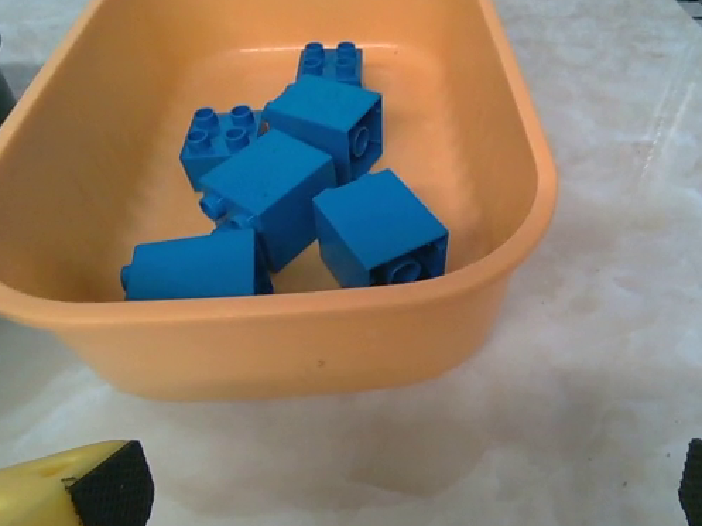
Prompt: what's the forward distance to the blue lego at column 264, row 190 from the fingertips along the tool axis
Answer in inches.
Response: 4.7 inches

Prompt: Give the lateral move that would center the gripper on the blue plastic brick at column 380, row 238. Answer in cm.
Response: Left 1.2 centimeters

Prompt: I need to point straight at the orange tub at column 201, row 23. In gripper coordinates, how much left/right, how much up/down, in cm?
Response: Left 11.4 centimeters and up 5.8 centimeters

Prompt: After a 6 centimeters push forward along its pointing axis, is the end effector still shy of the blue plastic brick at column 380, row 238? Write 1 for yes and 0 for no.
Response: 1

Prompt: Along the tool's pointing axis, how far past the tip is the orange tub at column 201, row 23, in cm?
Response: 25.0 centimeters

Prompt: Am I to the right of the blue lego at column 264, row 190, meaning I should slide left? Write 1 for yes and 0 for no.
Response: 1

